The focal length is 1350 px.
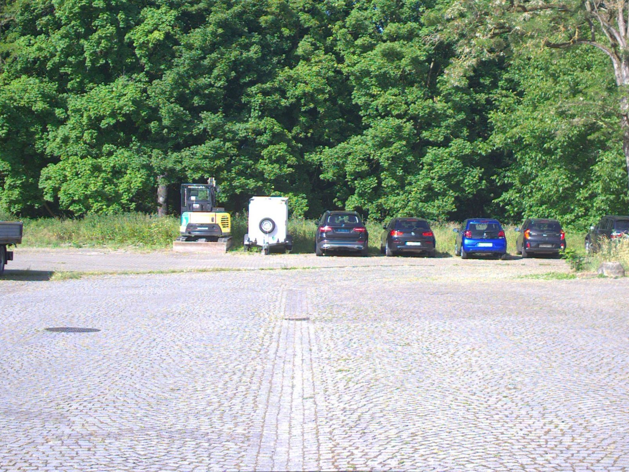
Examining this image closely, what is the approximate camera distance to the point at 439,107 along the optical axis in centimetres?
6032

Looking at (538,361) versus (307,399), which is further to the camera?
(538,361)

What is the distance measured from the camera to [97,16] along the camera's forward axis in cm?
6124

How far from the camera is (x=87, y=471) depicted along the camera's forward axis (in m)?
8.06

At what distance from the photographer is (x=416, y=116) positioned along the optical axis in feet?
242

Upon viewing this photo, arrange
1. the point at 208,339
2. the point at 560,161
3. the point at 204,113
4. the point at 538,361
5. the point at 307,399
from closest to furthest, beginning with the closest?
the point at 307,399 < the point at 538,361 < the point at 208,339 < the point at 560,161 < the point at 204,113

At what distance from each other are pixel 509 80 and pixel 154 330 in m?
47.6

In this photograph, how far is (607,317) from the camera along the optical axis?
20176mm

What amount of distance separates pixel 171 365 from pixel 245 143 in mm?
46629

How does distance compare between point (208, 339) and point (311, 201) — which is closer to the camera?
point (208, 339)

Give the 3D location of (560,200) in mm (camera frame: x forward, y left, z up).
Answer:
(60580, -11076, 1582)

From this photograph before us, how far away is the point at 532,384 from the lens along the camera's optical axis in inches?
484

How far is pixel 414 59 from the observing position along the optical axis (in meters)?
60.8

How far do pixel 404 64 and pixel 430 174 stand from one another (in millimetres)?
5088

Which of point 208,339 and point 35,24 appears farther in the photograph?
point 35,24

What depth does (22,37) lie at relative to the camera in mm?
62238

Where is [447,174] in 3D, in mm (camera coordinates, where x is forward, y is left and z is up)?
(60697, -5993, 2749)

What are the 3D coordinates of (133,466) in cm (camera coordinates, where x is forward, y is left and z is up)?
(823, 110, -140)

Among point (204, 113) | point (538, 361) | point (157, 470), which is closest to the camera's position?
point (157, 470)

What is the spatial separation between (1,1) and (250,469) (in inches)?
2307

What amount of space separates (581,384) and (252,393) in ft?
9.82

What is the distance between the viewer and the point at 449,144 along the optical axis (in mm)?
67523

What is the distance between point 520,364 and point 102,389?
14.8 feet
